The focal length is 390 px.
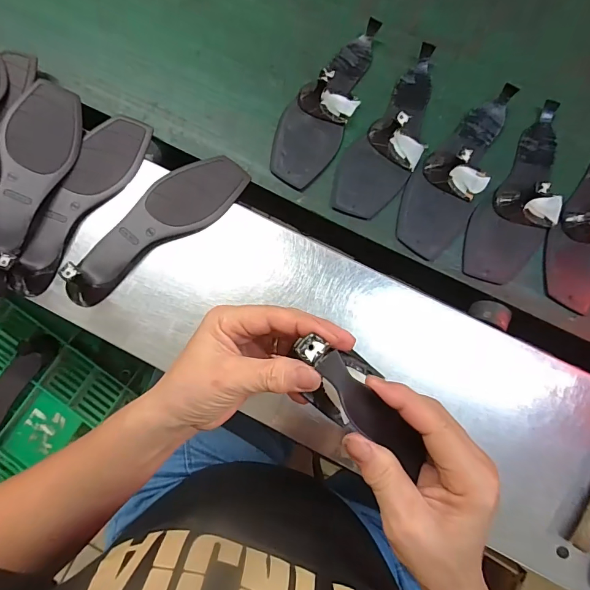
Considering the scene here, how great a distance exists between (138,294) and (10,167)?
0.633ft

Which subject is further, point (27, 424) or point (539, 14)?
point (27, 424)

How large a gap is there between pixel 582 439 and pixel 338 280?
11.50 inches

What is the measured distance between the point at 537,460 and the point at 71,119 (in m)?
0.62

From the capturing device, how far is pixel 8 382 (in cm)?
62.0

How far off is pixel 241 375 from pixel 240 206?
0.811ft

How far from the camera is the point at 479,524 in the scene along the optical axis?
0.724 feet

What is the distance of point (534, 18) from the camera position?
19.66 inches

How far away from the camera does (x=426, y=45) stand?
0.47 m

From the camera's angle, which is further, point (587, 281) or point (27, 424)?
point (27, 424)

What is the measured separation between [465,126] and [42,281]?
0.52 meters

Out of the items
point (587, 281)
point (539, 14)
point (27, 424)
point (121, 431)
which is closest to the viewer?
point (121, 431)

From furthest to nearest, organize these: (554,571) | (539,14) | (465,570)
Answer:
(539,14) → (554,571) → (465,570)

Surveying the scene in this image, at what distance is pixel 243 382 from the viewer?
0.24 meters

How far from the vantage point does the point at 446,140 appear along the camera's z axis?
0.47 meters

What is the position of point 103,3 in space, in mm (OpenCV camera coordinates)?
(-254, -386, 517)

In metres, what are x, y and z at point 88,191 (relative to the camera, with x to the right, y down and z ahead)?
(-0.231, -0.115, 0.435)

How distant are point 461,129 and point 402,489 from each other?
42.2 cm

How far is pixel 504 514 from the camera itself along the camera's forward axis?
39.2 centimetres

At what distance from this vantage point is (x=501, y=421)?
39.0 cm

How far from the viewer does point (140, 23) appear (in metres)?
0.51

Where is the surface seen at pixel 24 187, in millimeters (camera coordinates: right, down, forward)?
(-288, -115, 415)

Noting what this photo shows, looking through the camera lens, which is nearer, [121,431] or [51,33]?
[121,431]
